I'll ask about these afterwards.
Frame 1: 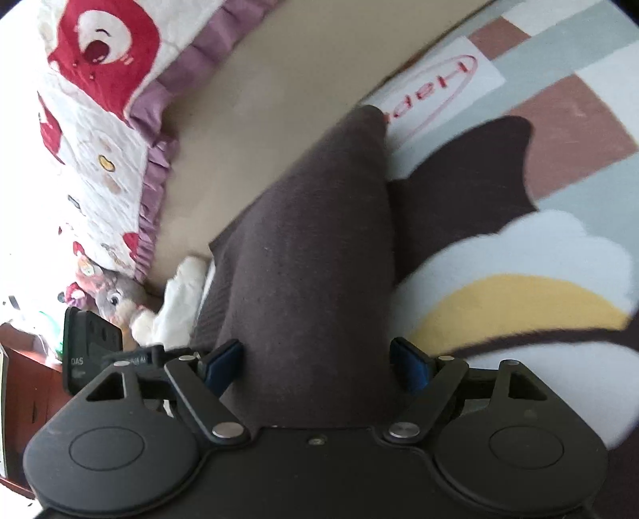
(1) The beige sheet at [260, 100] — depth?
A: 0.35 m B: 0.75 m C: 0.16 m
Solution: A
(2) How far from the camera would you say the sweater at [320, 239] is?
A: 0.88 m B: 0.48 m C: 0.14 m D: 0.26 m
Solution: C
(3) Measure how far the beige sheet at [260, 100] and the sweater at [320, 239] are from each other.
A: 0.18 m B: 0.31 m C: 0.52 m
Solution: B
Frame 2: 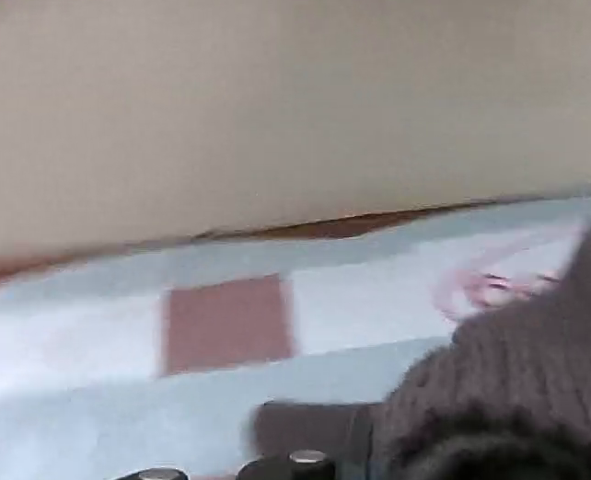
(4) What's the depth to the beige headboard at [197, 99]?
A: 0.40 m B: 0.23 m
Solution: A
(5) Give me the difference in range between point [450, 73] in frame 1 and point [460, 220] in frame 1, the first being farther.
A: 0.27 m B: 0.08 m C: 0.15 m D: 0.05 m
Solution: D
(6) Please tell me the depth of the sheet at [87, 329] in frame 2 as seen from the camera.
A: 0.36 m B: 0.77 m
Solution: A
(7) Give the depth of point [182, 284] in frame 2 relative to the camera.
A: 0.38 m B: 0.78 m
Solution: A
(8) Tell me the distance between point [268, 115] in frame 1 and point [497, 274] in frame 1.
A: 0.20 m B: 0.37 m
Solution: B
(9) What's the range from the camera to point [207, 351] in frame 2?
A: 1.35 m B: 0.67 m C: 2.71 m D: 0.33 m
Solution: D
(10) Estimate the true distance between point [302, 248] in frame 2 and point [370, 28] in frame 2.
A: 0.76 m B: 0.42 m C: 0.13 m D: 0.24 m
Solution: C
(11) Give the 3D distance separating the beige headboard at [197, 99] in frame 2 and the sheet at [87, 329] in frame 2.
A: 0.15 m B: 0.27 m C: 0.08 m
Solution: A
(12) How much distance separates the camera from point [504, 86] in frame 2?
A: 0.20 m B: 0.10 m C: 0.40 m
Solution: C
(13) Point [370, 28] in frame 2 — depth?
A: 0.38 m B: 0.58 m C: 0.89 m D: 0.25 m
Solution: A
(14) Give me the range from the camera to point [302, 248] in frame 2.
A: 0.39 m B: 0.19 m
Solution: A
